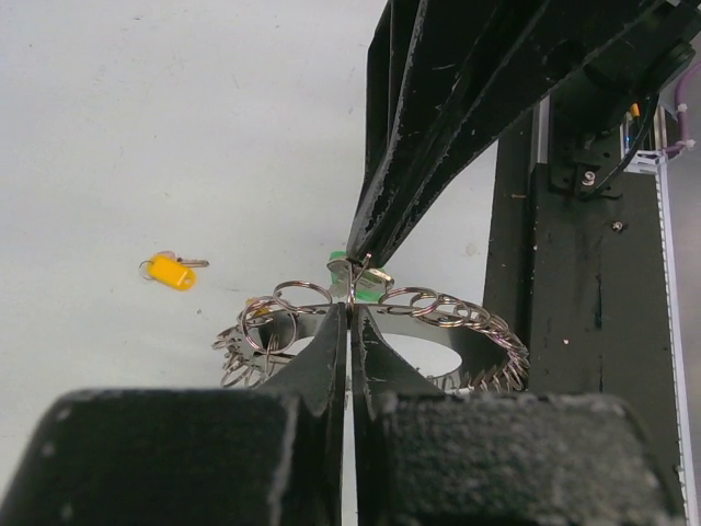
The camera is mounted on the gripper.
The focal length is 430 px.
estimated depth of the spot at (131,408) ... 34mm.
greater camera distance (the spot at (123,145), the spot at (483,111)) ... The spot at (123,145).
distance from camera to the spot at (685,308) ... 378mm.
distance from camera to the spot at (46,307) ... 390mm.
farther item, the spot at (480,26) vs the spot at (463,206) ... The spot at (463,206).
